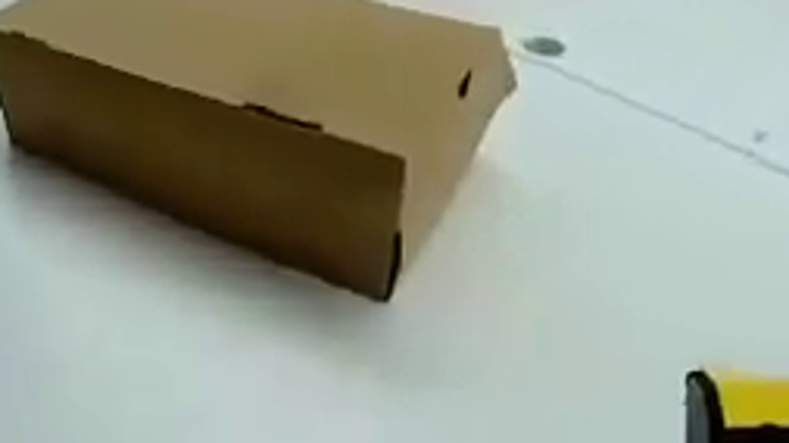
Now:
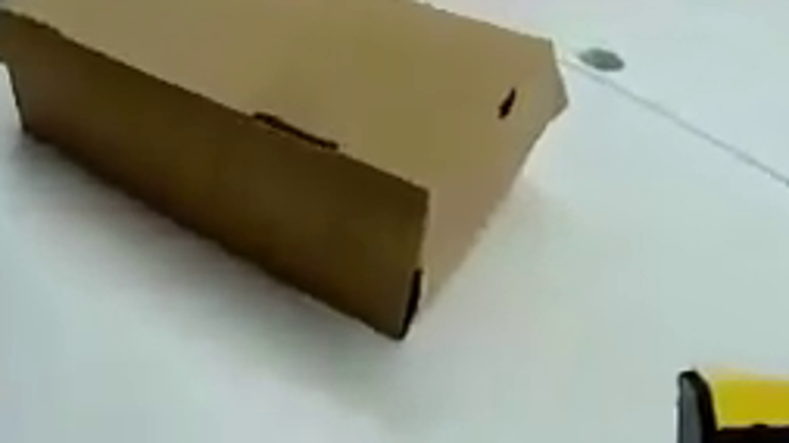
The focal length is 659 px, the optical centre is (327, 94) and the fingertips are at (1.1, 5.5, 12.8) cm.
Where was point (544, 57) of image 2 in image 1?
[494, 44]
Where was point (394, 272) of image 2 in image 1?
[377, 237]
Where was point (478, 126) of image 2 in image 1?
[442, 105]
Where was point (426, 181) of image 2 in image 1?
[403, 151]
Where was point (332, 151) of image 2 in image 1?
[316, 132]
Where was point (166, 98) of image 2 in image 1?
[156, 97]
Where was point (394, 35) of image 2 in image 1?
[358, 32]
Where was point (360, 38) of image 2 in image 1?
[328, 36]
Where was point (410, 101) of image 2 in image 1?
[379, 87]
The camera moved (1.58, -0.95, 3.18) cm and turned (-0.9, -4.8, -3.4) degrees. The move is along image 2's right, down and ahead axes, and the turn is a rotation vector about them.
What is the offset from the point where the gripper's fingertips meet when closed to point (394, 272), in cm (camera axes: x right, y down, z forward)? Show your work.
Match in image 1: (377, 237)
Lens distortion: small
Corrected for the turn = (377, 237) rotated by (0.9, 4.8, 3.4) degrees = (424, 232)
Shift in y = 232 − 272 = -40 px
Pixels from centre = 232 − 94 = 138 px
Depth = (focal length × move down − pixels from centre × move ahead) ÷ shift = (659 × (-0.95) − 138 × 3.18) ÷ (-40) = (-626.05 − 438.84) ÷ (-40) = -1064.89 ÷ (-40) = 26.6 cm
Right of the camera ≈ 2.8 cm
Down from the camera ≈ 7.4 cm
From the fingertips = (right, down, depth) − fingertips = (2.8, 7.4, 26.6) − (1.1, 5.5, 12.8) = (1.7, 1.9, 13.8) cm
Is that point where the fingertips would close? no
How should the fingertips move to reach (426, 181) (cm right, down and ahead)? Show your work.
Match in image 1: (403, 151)
Lens distortion: small
Corrected for the turn = (403, 151) rotated by (0.9, 4.8, 3.4) degrees = (456, 147)
Shift in y = 147 − 181 = -34 px
Pixels from centre = 147 − 94 = 53 px
Depth = (focal length × move down − pixels from centre × move ahead) ÷ shift = (659 × (-0.95) − 53 × 3.18) ÷ (-34) = (-626.05 − 168.54) ÷ (-34) = -794.59 ÷ (-34) = 23.4 cm
Right of the camera = (x − centre x) × depth ÷ focal length = (426 − 327) × 23.4 ÷ 659 = 3.5 cm
Down from the camera = (y − centre y) × depth ÷ focal length = (181 − 94) × 23.4 ÷ 659 = 3.1 cm
From the fingertips = (right, down, depth) − fingertips = (3.5, 3.1, 23.4) − (1.1, 5.5, 12.8) = (2.4, -2.4, 10.6) cm
Is that point where the fingertips would close? no
